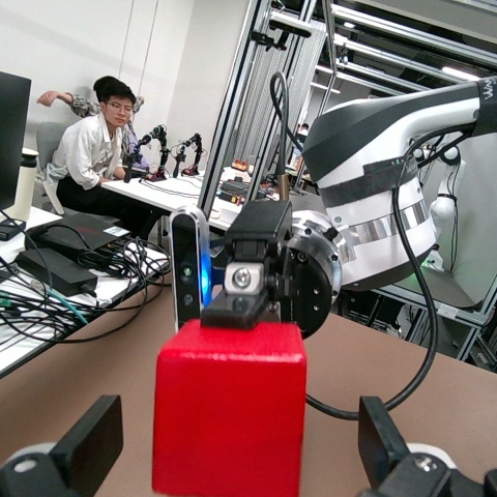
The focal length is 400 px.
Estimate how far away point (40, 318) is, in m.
0.745
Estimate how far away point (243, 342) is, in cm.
18.1
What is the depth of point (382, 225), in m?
0.386
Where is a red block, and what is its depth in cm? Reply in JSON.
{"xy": [230, 385], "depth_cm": 16.6}
